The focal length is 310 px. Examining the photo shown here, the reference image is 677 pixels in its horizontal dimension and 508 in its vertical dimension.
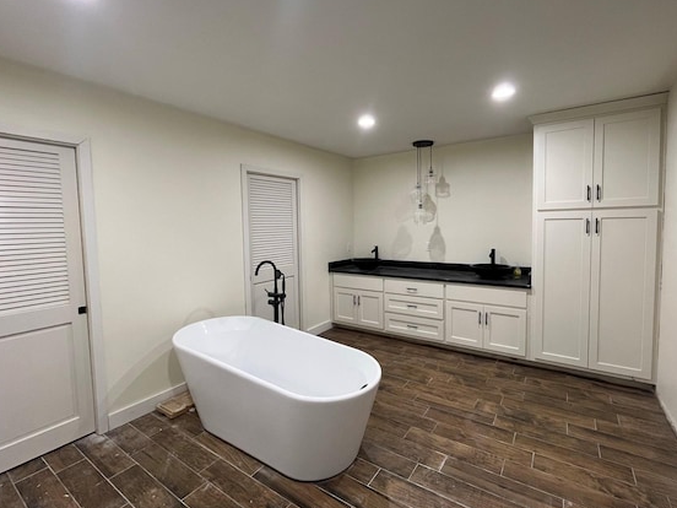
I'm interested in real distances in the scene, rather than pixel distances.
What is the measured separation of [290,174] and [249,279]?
1296 millimetres

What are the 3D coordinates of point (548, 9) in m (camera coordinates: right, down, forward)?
(0.98, -1.14, 1.35)

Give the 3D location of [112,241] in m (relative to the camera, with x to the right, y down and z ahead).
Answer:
(-1.63, -0.10, 2.39)

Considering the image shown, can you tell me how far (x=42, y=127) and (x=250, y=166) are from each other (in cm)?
156

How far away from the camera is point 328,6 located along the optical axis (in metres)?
1.39

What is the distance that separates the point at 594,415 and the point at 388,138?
3177mm

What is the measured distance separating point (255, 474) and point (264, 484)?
104 mm

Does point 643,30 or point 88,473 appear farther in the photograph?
point 88,473

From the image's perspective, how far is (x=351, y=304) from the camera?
14.0 feet

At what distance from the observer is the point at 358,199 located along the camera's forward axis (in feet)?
15.6

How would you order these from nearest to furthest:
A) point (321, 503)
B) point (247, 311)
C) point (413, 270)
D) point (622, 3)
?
1. point (622, 3)
2. point (321, 503)
3. point (247, 311)
4. point (413, 270)

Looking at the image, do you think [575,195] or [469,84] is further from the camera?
[575,195]

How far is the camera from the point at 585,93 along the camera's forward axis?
7.45 feet

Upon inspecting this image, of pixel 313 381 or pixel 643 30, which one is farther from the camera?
pixel 313 381

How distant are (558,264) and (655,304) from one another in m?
0.73

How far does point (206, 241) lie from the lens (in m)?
2.99

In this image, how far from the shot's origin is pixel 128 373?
2535mm

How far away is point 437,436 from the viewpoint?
2.19m

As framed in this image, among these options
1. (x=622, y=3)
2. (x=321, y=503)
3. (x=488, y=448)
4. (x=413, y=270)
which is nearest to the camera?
(x=622, y=3)

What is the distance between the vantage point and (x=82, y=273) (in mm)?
2313

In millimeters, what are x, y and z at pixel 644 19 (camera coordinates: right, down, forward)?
(1507, -1157, 1402)

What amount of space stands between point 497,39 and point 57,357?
11.0 feet

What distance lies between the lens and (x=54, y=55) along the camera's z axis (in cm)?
187
